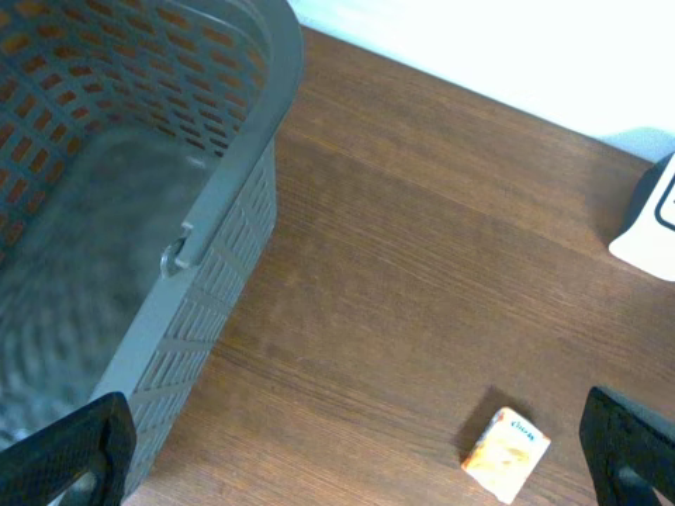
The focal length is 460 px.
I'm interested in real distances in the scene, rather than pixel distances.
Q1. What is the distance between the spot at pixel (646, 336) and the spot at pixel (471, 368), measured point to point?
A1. Close to 20 cm.

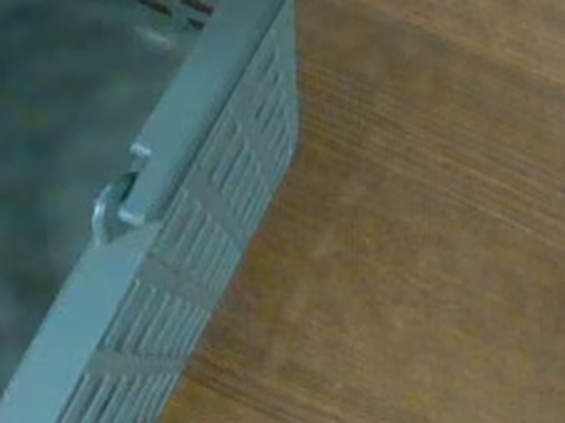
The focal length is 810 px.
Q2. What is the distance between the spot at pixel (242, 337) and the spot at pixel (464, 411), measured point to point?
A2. Close to 14 cm.

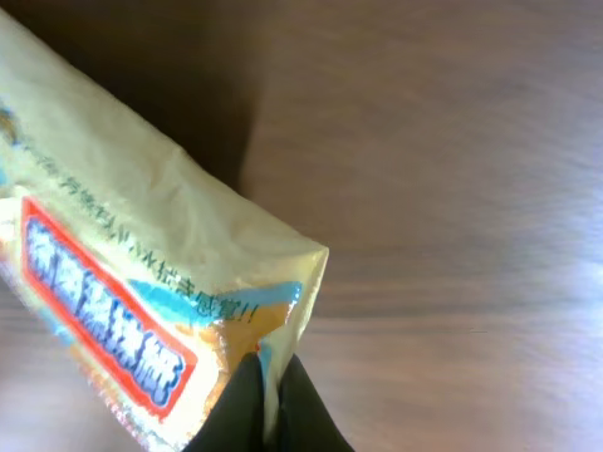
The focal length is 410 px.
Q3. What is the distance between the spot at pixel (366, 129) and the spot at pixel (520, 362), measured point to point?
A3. Close to 11 cm.

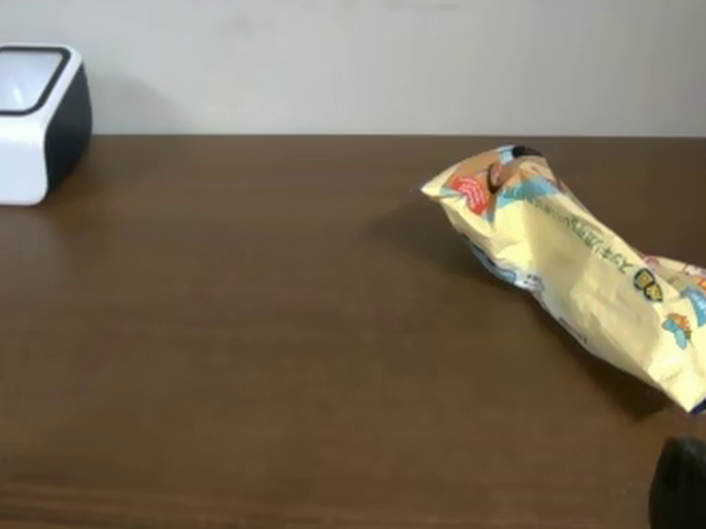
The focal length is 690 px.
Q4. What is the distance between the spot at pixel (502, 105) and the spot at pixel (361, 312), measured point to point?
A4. Close to 30 cm.

